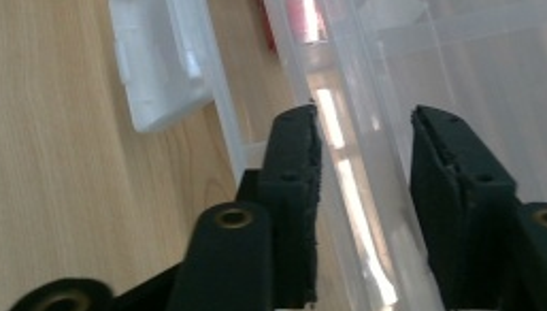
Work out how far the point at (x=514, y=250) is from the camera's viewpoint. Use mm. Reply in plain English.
It's 72 millimeters away.

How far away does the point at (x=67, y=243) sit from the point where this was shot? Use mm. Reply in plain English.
244 millimeters.

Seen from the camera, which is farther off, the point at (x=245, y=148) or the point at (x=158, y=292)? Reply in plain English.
the point at (x=245, y=148)

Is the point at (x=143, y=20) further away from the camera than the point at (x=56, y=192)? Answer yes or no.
no

